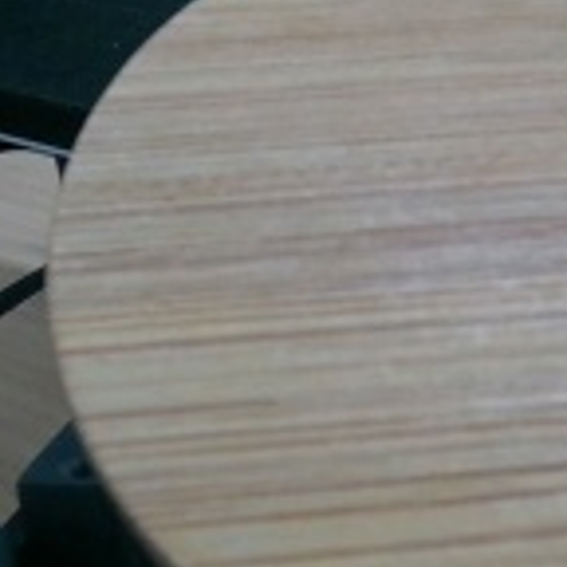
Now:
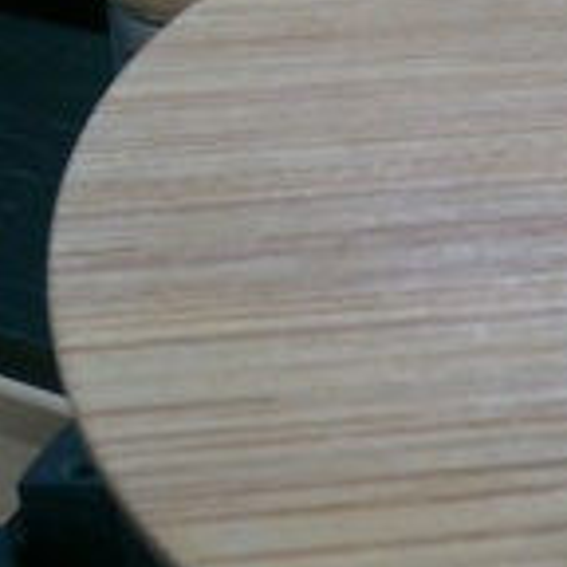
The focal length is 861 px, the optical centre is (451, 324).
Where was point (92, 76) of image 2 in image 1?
out of view
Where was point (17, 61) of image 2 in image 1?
out of view
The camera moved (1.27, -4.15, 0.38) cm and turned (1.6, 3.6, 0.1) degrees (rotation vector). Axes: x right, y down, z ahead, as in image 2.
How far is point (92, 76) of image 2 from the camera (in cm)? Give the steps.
In image 1: out of view, so can't triangulate
Depth by eye ≈ 30.0 cm
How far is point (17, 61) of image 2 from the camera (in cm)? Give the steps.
In image 1: out of view, so can't triangulate
Depth by eye ≈ 30.8 cm
